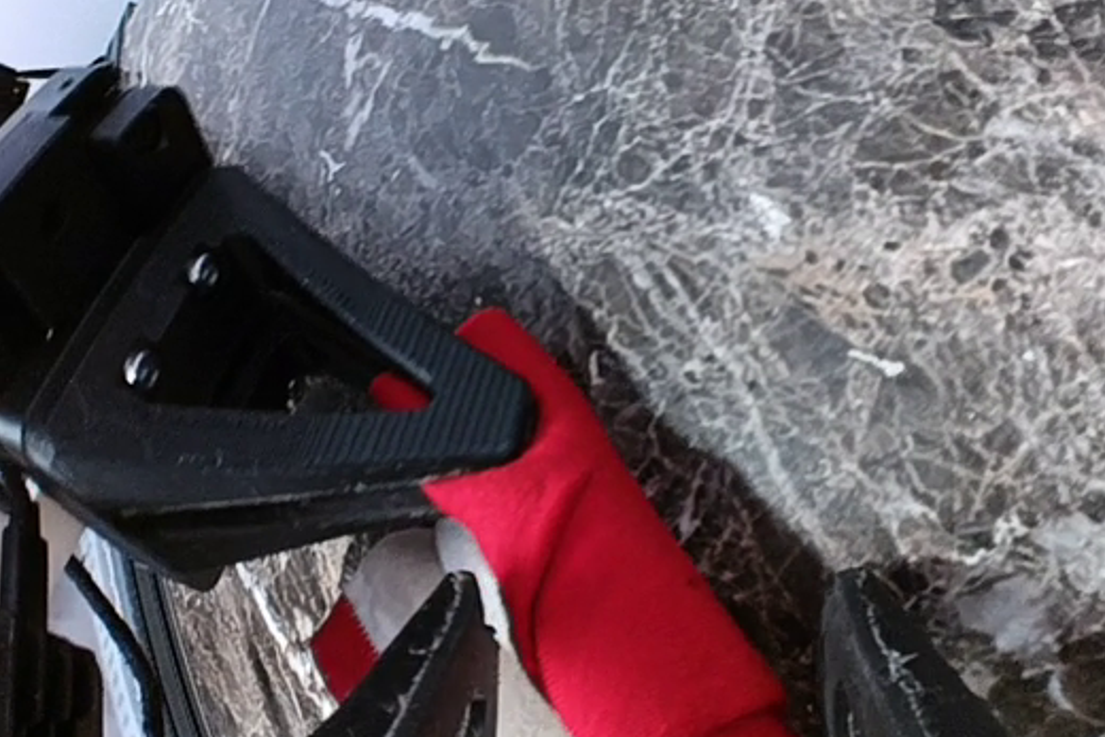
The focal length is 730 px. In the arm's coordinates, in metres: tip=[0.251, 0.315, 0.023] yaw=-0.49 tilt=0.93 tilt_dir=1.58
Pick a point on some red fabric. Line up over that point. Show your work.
Red fabric: pixel (630, 646)
Spot straight below the gripper: (658, 670)
Offset right in the image ≈ -0.002 m
Offset up in the image ≈ 0.004 m
Image right, in the arm's axes = (cos(yaw), sin(yaw)) = (cos(-0.49), sin(-0.49)) = (0.882, -0.471)
Image up, in the arm's axes = (-sin(yaw), cos(yaw)) = (0.471, 0.882)
Move = offset right * image right + offset up * image up = -0.002 * (0.882, -0.471) + 0.004 * (0.471, 0.882) = (0.000, 0.004) m
Goal = tip + move = (0.251, 0.315) + (0.000, 0.004) = (0.251, 0.319) m
Length of the move = sqrt(0.000^2 + 0.004^2) = 0.004 m
Lined up to begin with (within 0.02 m)? 0.004 < 0.02, so yes
